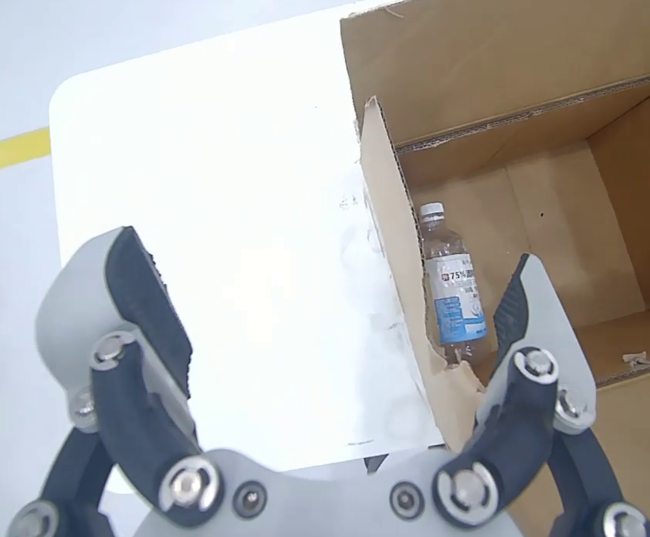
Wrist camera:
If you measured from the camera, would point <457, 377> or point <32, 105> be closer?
point <457, 377>

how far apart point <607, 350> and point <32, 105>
1690 millimetres

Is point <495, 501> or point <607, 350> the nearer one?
point <495, 501>

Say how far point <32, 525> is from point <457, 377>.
186 millimetres

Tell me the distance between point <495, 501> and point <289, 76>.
533 millimetres

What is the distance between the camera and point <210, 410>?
480 millimetres

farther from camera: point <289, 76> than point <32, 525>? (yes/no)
yes

